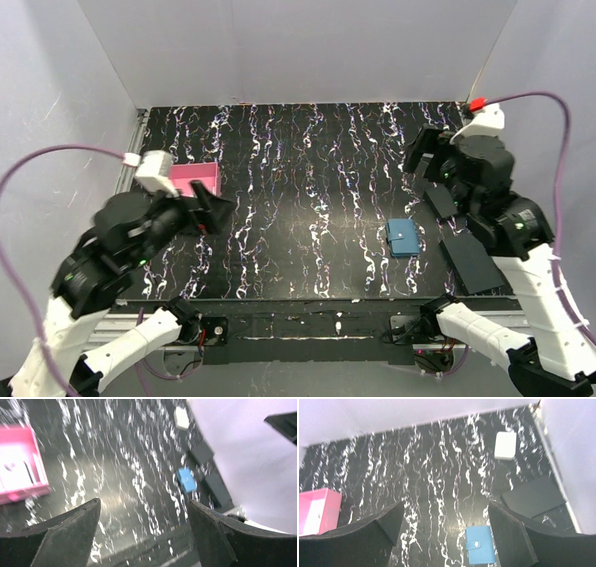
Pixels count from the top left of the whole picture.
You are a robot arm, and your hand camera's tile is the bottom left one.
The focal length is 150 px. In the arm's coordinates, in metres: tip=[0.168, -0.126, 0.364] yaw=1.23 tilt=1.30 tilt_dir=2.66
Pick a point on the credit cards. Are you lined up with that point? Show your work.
Credit cards: at (14, 471)
Where the gripper would land if lowered vertically: (88, 531)
Offset right in the image ≈ -0.208 m
Offset up in the image ≈ 0.141 m
Image right, in the arm's axes = (cos(yaw), sin(yaw)) = (cos(1.23), sin(1.23)) = (0.334, 0.942)
Image up, in the arm's axes = (-sin(yaw), cos(yaw)) = (-0.942, 0.334)
Move = offset right * image right + offset up * image up = -0.208 * (0.334, 0.942) + 0.141 * (-0.942, 0.334) = (-0.202, -0.149) m
Goal = tip + move = (0.168, -0.126) + (-0.202, -0.149) = (-0.034, -0.275) m
Distance to move = sqrt((-0.202)^2 + (-0.149)^2) = 0.251 m
Lined up (within 0.02 m)? 0.251 >= 0.02, so no
